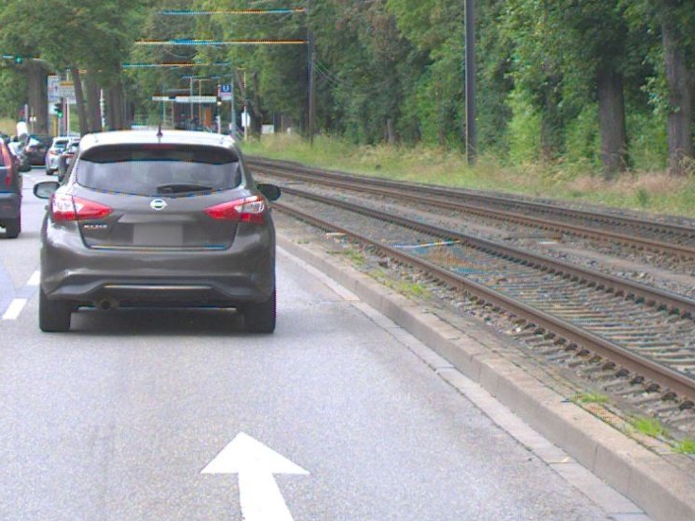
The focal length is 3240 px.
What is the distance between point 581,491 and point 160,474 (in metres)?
1.93

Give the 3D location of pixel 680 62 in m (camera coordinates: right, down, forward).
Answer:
(7.50, -4.43, 73.15)

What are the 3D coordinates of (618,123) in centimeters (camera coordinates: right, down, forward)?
(658, -331, 7882)

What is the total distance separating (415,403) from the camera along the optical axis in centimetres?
1840

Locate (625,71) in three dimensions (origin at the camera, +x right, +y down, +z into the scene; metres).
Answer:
(6.34, -4.29, 74.04)

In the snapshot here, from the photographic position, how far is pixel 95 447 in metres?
15.8

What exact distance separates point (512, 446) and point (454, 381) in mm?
3871

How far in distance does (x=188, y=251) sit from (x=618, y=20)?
51.6 metres

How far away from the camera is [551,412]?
665 inches

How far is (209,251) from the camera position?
2305cm

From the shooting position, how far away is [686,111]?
220ft

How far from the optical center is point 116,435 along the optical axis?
16.3 m

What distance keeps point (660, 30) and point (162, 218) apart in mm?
51163

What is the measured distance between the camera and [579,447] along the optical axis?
626 inches

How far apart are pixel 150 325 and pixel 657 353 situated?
3922 mm

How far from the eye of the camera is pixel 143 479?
14.3m

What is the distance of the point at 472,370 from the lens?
20.8 m
